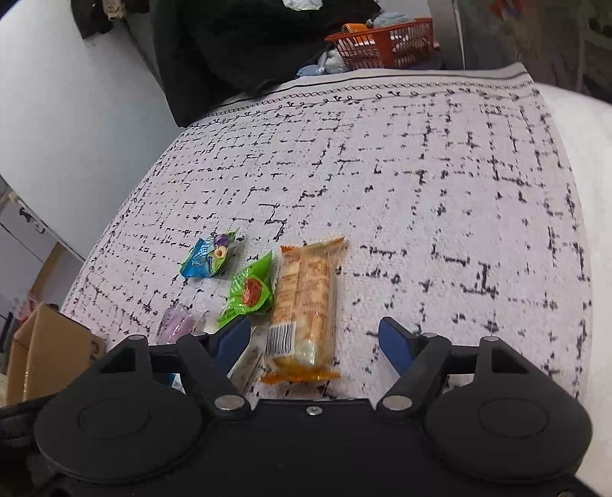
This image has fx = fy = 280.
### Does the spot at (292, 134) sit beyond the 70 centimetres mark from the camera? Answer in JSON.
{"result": false}

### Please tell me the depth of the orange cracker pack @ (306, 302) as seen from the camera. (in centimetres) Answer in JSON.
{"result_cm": 16.2}

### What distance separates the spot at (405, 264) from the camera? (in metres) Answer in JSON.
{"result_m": 0.178}

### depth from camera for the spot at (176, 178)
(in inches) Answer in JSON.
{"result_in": 15.4}

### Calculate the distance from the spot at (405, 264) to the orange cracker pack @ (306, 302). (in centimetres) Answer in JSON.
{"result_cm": 6.8}

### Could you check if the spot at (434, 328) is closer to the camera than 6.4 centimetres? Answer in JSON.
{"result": false}

